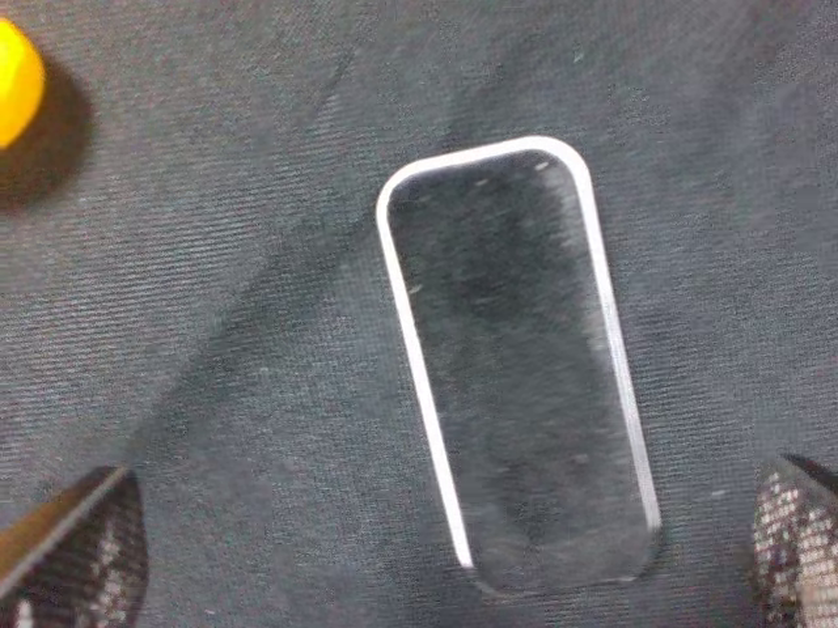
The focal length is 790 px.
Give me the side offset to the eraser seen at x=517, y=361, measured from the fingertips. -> 2.6 centimetres right, more or less.
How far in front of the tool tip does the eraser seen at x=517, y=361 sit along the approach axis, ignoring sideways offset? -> 11.1 centimetres.
